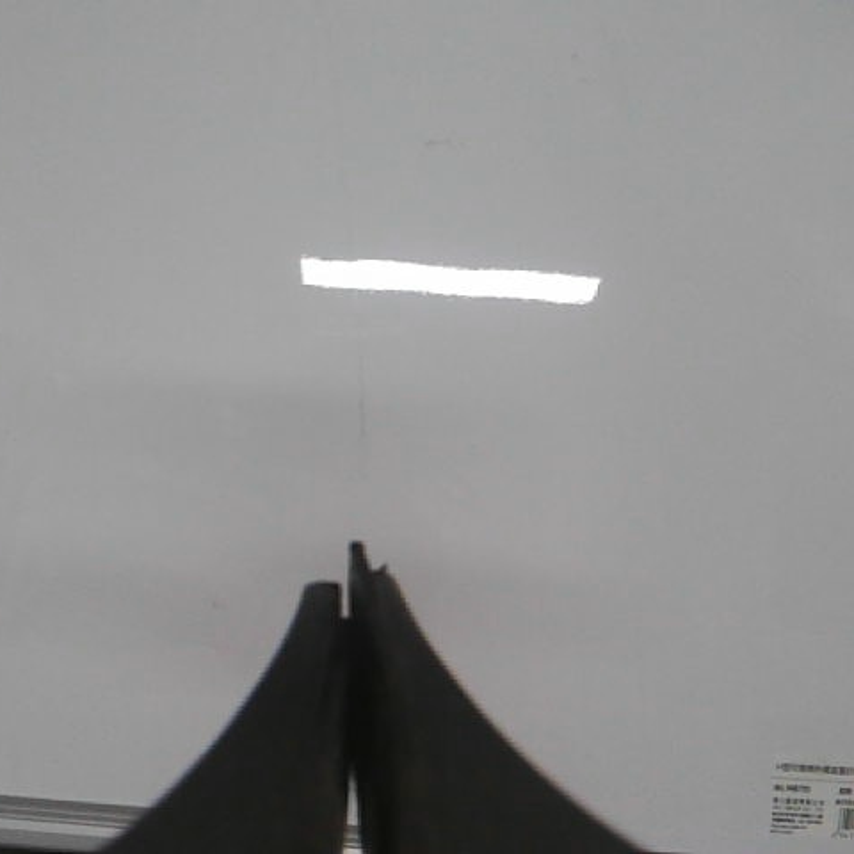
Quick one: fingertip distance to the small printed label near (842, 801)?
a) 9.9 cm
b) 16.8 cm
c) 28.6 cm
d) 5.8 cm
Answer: c
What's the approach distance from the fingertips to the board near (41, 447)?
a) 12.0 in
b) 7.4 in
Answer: b
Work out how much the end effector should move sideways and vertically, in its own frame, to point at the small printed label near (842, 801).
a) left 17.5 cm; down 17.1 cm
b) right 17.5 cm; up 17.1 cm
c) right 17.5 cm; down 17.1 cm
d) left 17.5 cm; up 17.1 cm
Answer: c
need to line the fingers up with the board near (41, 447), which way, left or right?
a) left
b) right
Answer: a
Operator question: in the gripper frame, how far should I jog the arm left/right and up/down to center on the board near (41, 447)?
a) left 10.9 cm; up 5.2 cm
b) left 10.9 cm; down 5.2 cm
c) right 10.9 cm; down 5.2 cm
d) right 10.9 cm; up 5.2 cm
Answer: b
